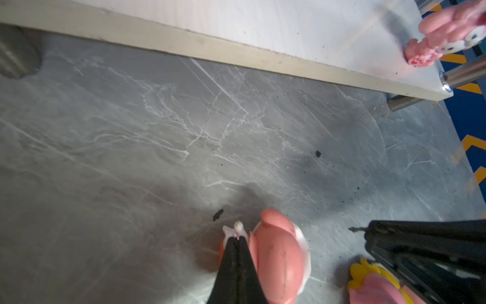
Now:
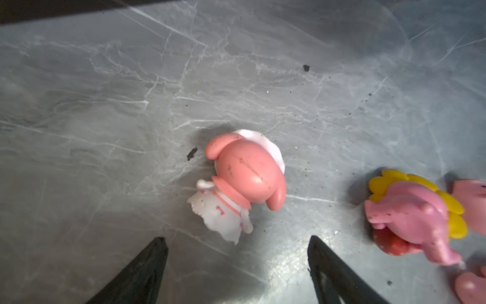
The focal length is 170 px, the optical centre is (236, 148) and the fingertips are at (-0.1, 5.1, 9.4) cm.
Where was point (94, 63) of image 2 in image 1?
[146, 100]
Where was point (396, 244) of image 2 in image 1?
out of view
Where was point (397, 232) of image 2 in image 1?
out of view
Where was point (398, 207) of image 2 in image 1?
[377, 302]
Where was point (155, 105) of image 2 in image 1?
[194, 158]
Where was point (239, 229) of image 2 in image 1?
out of view
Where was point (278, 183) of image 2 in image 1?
[301, 277]
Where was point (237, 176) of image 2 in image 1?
[276, 267]
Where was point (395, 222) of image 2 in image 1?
out of view
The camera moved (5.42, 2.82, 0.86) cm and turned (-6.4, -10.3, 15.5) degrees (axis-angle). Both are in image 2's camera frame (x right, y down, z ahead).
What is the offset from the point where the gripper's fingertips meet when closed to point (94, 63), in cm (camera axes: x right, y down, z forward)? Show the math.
In image 1: (146, 100)
Lens distortion: small
Without the rotation = (146, 100) rotated by (6.4, 10.3, -15.5) degrees = (169, 105)
Disparity in x = 169 - 94 = 75 px
Pixels from centre = 169 - 236 = -67 px
Depth = (focal length × move right - pixels from centre × move ahead) / disparity = (170 × 5.42 - (-67) × 0.86) / 75 = (921.4 - (-57.62)) / 75 = 979.02 / 75 = 13.1 cm
Right of the camera ≈ -10.9 cm
Down from the camera ≈ -6.2 cm
Offset = (right, down, depth) - fingertips = (-10.9, -6.2, 13.1) - (-0.1, 5.1, 9.4) = (-10.8, -11.3, 3.7) cm
Would the fingertips close on that exact spot? no
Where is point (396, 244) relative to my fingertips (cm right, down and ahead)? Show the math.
In image 1: out of view, so can't triangulate
Depth by eye ≈ 12.1 cm
Right of the camera ≈ 11.3 cm
Down from the camera ≈ 6.3 cm
Offset = (right, down, depth) - fingertips = (11.3, 6.3, 12.1) - (-0.1, 5.1, 9.4) = (11.4, 1.2, 2.7) cm
Would the fingertips close on that exact spot? no
